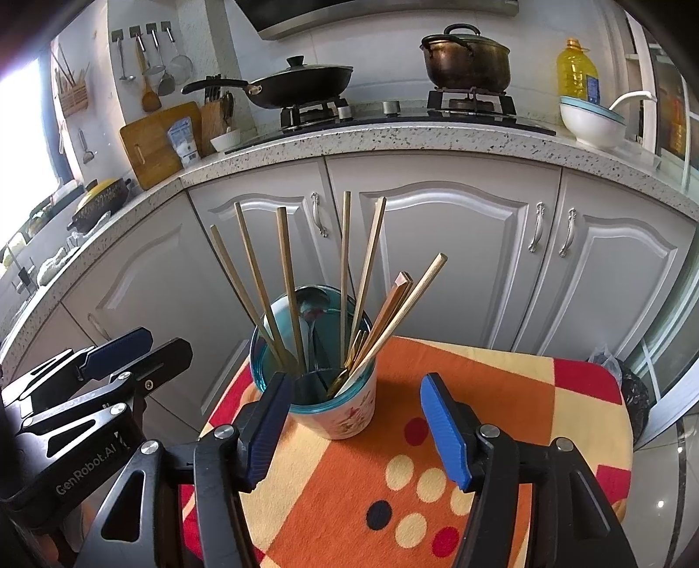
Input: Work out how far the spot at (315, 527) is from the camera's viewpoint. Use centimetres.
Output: It's roughly 21.7 centimetres from the lens.
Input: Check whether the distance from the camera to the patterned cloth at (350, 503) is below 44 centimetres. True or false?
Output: true
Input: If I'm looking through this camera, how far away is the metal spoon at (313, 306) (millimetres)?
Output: The camera is 268 millimetres from the metal spoon at (313, 306).
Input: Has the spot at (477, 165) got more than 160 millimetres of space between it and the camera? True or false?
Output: true
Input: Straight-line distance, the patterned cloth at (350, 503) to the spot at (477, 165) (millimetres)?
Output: Estimated: 516 millimetres.
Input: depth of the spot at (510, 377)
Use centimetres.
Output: Roughly 30.0 centimetres from the viewpoint.
